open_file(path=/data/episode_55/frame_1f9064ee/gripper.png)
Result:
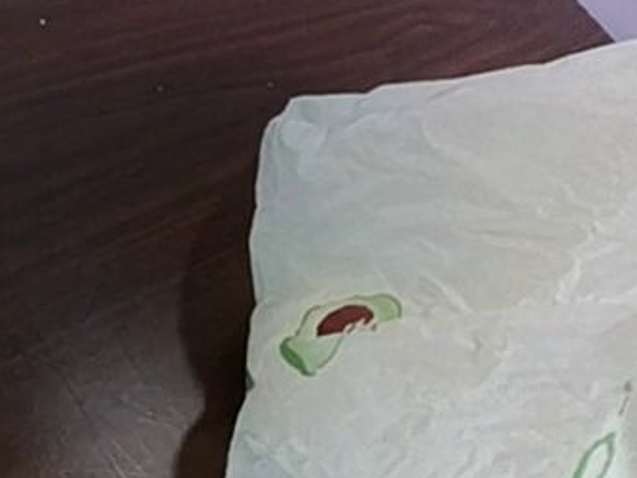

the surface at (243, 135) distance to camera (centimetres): 38.1
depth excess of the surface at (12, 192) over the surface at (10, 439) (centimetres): 5.6
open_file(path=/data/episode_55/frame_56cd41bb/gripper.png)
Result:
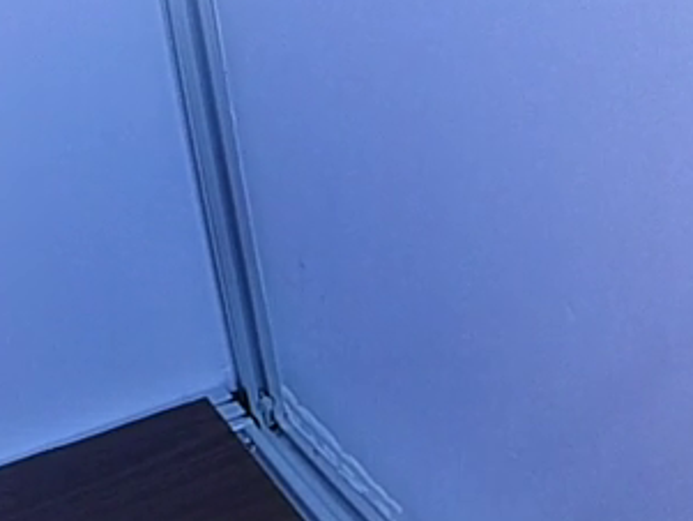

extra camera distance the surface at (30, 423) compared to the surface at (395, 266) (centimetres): 16.1
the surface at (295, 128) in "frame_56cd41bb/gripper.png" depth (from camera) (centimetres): 46.2
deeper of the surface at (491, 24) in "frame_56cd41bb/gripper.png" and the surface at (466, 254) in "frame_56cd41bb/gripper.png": surface at (466, 254) in "frame_56cd41bb/gripper.png"
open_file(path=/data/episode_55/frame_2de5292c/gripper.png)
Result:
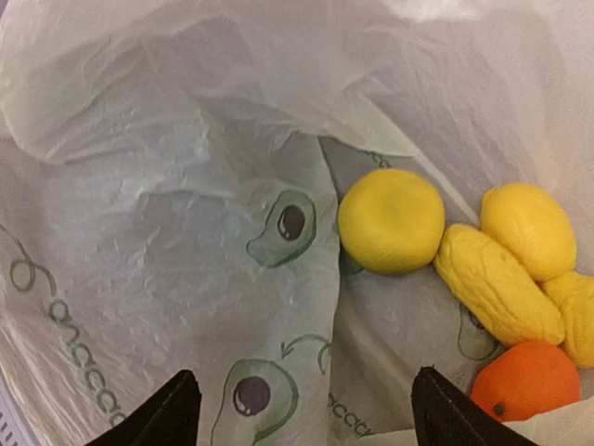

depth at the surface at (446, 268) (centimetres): 19.2
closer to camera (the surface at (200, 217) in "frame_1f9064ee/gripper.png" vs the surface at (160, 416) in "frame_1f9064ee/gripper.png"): surface at (160, 416) in "frame_1f9064ee/gripper.png"
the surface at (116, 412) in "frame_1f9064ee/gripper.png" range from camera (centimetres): 27.1
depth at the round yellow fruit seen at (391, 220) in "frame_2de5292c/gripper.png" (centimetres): 18.6
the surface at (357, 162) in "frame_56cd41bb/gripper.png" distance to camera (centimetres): 40.7
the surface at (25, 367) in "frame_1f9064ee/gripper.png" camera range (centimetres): 26.3
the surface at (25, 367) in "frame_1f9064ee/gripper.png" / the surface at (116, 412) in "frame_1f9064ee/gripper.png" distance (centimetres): 4.7
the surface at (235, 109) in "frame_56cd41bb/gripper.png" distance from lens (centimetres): 53.6
